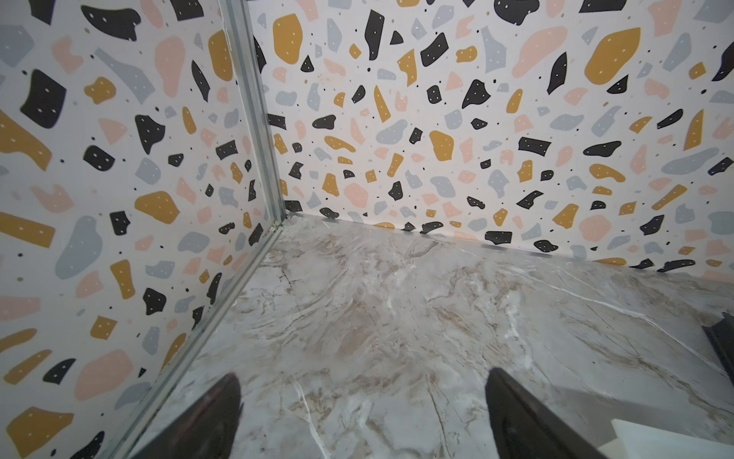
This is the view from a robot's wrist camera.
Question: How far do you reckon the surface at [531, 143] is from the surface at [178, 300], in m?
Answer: Close to 0.648 m.

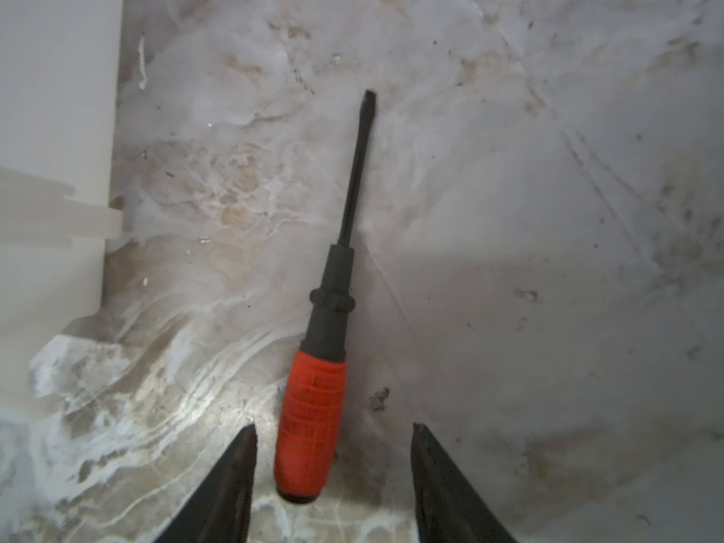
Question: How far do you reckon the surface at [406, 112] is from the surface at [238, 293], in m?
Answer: Close to 0.084 m.

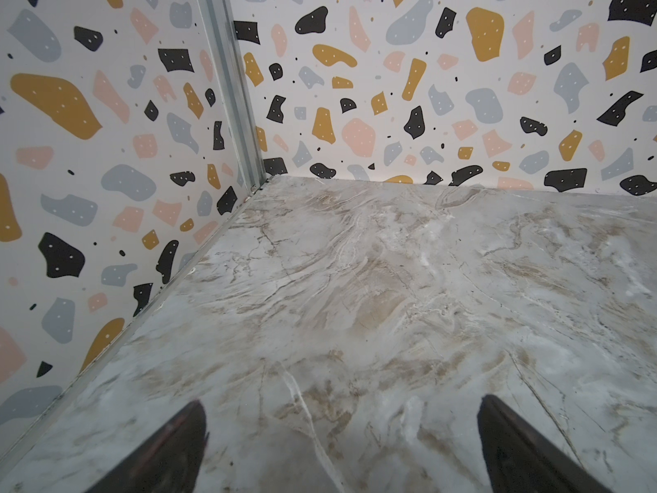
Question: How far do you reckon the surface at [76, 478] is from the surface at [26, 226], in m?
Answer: Close to 0.187 m.

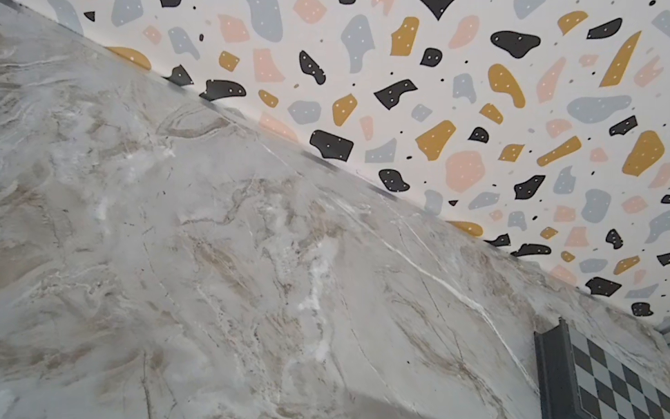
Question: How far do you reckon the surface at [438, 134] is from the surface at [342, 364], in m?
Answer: Close to 0.309 m.

